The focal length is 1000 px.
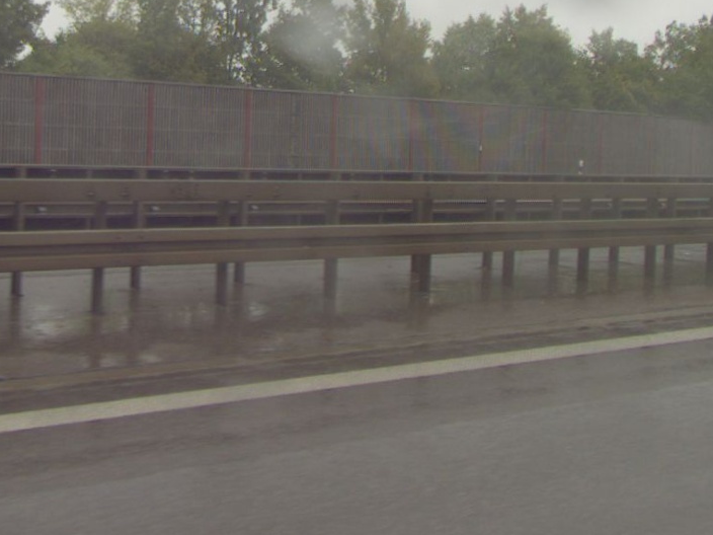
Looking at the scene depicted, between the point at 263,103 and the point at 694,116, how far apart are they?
92.6 feet

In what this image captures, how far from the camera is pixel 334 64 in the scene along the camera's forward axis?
1714 inches

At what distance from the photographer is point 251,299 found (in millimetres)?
9473

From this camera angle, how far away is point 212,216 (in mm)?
9345

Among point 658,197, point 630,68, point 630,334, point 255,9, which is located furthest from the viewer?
point 630,68

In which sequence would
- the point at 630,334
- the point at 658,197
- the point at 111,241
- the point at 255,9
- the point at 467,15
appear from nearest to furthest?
the point at 111,241 → the point at 630,334 → the point at 658,197 → the point at 255,9 → the point at 467,15

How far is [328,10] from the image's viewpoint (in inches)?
1584

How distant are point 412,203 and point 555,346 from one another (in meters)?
4.60

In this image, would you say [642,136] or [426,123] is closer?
[426,123]

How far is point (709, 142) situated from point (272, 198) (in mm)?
48174

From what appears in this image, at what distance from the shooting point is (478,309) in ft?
33.0

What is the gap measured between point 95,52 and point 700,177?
2097cm

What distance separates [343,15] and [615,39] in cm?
1672

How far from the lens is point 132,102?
30849 millimetres

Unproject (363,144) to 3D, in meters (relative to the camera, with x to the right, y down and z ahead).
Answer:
(0.20, -4.45, 38.35)

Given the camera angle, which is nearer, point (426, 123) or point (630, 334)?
point (630, 334)

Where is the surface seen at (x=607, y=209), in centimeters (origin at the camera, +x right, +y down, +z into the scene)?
(348, -86, 1558)

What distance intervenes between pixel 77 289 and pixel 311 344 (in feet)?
7.38

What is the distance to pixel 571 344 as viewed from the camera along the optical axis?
328 inches

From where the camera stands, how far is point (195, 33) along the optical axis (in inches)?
1419

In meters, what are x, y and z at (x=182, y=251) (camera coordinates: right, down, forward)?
(-1.51, -0.11, 8.74)

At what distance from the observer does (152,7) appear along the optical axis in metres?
35.2
